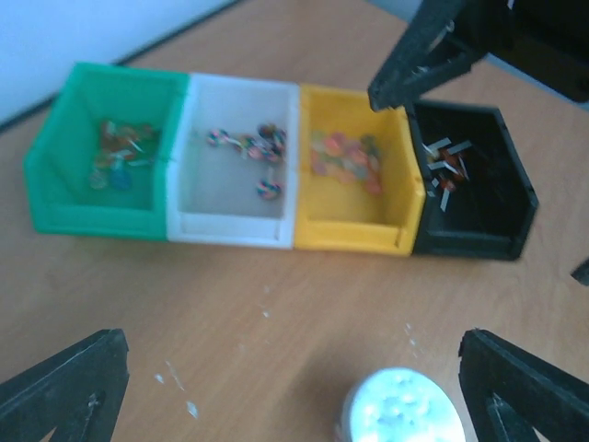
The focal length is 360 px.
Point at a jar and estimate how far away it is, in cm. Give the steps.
Position in the image: (398, 410)
Opposite edges: (343, 404), (453, 404)
Apparent span = 453 - 343 = 110 px
Physical span ~ 7.9 cm
Distance = focal length * physical span / apparent span = 360 * 7.9 / 110 = 25.9 cm
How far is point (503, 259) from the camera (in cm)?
37.6
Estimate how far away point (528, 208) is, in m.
0.356
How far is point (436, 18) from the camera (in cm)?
13.6
